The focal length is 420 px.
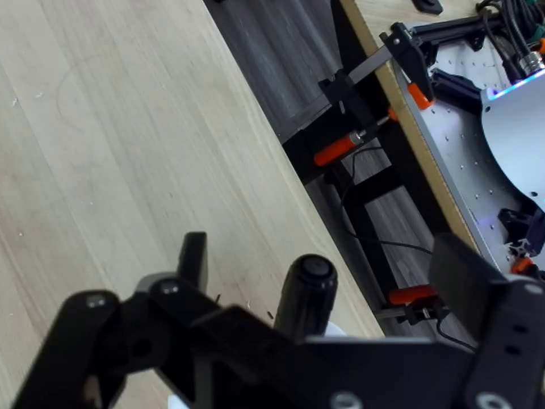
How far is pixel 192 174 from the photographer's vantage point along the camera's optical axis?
30.9 centimetres

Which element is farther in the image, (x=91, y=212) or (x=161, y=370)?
(x=91, y=212)

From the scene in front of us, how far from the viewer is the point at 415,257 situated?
69.58 inches

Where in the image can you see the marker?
[307,298]

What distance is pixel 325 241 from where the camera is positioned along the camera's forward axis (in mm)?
361

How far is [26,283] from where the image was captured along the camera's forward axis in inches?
8.62

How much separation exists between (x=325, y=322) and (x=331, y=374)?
4.11 inches

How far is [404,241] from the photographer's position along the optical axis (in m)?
1.779

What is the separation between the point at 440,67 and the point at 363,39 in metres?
0.131

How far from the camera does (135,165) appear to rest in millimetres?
284

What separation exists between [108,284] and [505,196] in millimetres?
516

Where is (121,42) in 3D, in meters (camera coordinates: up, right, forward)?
(0.126, -0.117, 0.316)

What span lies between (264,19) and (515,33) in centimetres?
135.2

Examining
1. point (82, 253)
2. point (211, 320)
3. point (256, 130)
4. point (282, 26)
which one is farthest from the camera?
point (282, 26)

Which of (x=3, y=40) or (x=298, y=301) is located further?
(x=3, y=40)

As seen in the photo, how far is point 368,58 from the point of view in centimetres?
56.3

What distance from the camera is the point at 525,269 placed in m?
0.507

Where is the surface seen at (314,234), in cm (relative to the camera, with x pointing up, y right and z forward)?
(-2.5, 3.5, 35.7)
